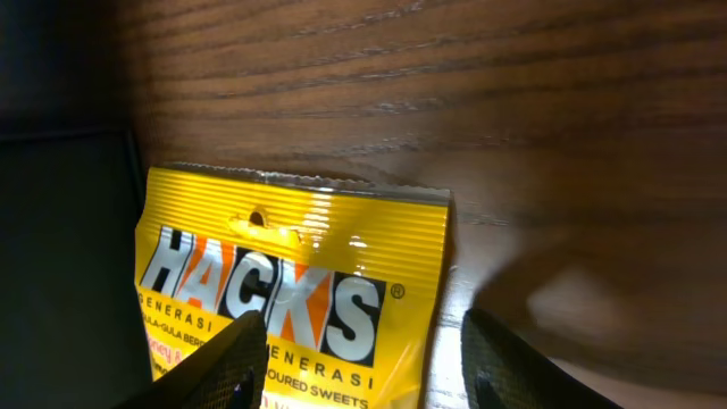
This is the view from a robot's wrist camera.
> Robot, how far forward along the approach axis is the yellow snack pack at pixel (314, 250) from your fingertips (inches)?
0.5in
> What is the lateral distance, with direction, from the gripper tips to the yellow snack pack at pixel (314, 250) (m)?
Left: 0.012m
